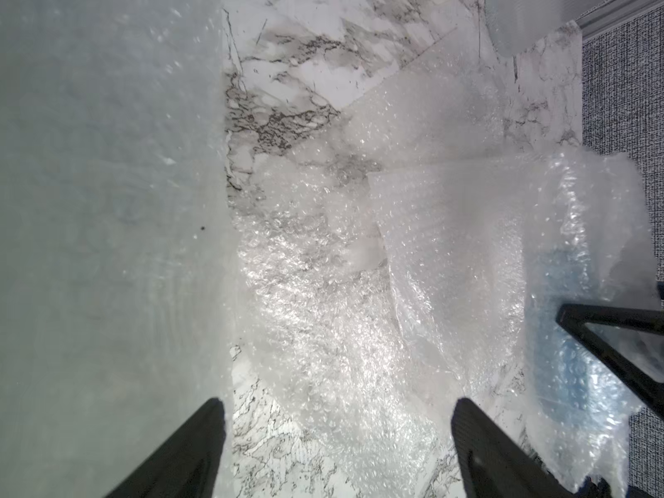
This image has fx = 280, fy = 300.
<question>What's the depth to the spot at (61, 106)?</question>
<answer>roughly 13.8 centimetres</answer>
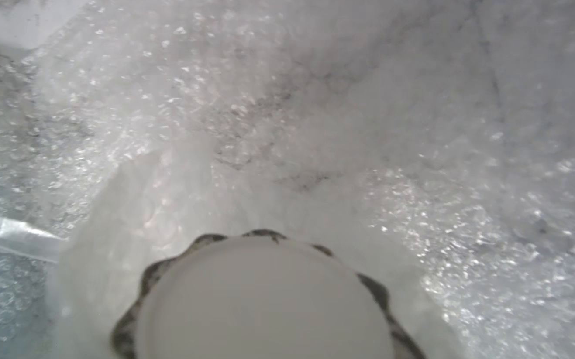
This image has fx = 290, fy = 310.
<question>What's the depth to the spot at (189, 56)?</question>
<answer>roughly 16.1 centimetres</answer>
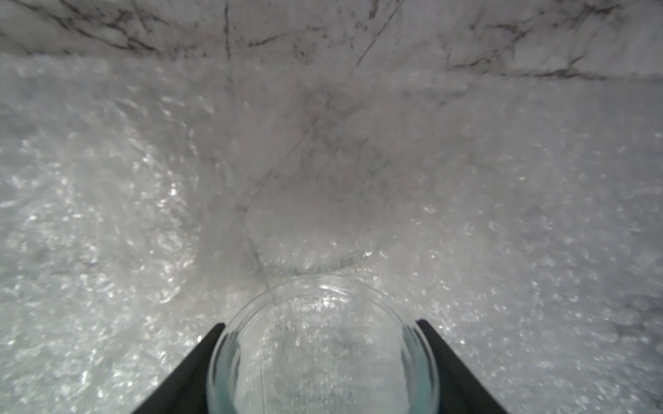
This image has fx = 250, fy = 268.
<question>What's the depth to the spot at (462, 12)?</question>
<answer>roughly 9.6 centimetres</answer>
